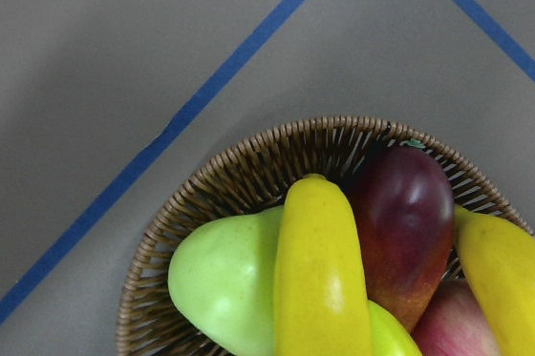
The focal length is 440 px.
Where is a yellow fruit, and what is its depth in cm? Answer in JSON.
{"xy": [321, 308], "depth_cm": 15.8}
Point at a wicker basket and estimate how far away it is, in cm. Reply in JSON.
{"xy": [248, 178], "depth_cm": 24.9}
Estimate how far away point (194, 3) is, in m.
0.27
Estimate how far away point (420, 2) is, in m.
0.28
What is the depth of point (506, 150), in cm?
28.7
